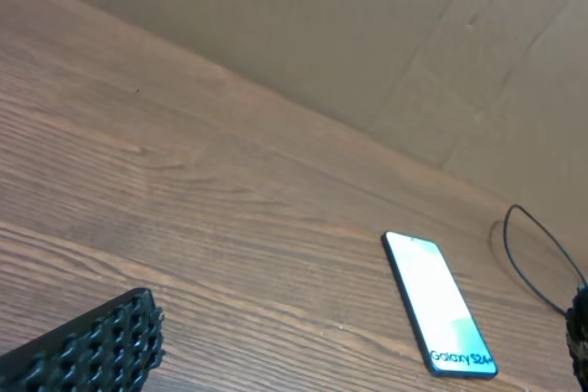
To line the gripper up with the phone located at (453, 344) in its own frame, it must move 22.1 centimetres down.
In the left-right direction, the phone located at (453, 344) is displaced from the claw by 8.8 centimetres right.
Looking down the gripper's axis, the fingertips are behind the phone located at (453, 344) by 17.9 centimetres.
